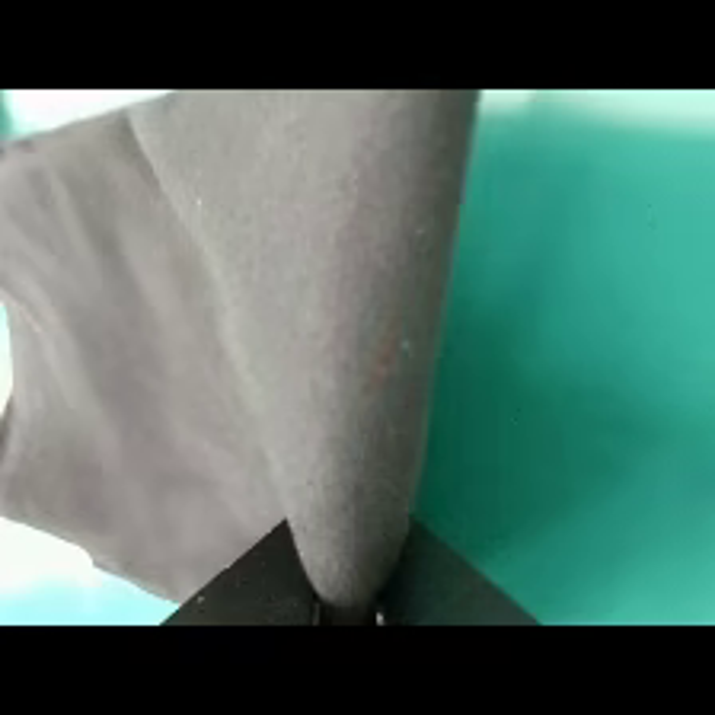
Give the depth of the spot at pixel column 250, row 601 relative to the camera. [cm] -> 11.1cm from the camera.
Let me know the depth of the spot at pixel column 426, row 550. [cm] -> Depth: 13.2cm.
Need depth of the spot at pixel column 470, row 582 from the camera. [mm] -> Roughly 119mm from the viewpoint.
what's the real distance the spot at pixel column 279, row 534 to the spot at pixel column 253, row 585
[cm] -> Approximately 2.4cm.
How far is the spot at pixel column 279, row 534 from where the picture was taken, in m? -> Maybe 0.140m.
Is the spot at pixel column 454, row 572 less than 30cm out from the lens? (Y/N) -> Y
